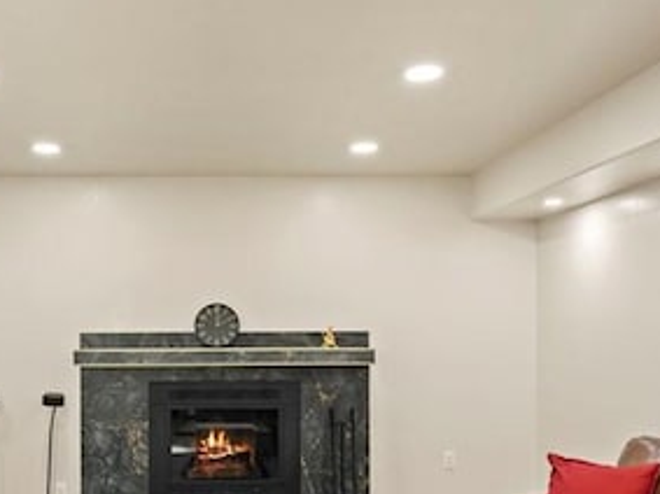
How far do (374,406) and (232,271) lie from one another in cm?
140

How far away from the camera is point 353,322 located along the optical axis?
15.1ft

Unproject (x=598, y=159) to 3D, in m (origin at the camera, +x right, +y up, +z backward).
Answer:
(1.22, 0.38, -3.31)

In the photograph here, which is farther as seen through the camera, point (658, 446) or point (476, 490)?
point (476, 490)

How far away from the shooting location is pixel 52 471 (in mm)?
4074

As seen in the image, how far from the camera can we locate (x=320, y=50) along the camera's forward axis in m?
2.54

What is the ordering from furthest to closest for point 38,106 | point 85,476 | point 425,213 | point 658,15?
point 425,213 > point 85,476 > point 38,106 > point 658,15

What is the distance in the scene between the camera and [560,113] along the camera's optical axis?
3.53 metres

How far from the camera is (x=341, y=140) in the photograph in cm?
381

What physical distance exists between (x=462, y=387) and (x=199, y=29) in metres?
3.30

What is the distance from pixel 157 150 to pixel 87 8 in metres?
1.75

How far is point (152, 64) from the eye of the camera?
2.55 m

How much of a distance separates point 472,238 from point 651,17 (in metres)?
2.44

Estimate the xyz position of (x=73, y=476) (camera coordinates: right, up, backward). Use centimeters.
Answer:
(-182, -162, -411)

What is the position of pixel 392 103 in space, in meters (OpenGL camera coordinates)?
(0.27, 0.66, -3.23)

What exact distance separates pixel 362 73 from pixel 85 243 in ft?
8.24

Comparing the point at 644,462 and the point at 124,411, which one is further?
the point at 124,411

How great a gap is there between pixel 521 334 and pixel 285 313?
1698 mm

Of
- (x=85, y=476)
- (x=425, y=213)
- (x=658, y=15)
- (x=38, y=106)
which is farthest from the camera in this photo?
(x=425, y=213)

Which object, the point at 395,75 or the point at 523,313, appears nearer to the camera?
the point at 395,75

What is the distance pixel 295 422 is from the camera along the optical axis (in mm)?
4254

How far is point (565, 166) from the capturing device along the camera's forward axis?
142 inches

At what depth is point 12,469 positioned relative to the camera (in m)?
4.04
